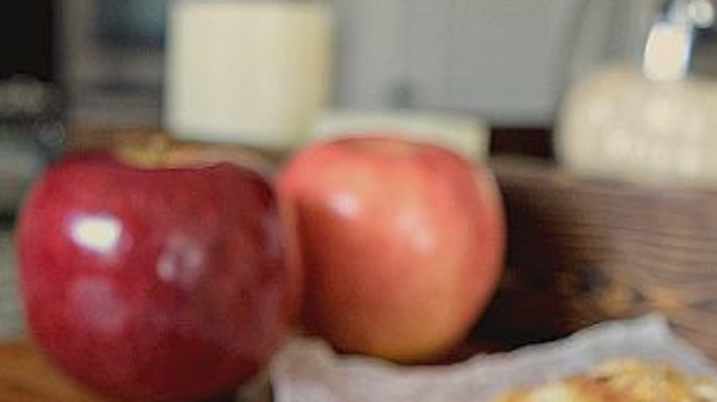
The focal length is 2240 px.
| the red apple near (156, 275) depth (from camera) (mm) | 670 |
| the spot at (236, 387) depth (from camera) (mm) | 696 |
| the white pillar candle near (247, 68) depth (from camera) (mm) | 857 |
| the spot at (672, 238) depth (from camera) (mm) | 723 |
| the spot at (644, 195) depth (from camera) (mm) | 727 |
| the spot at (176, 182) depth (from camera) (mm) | 674 |
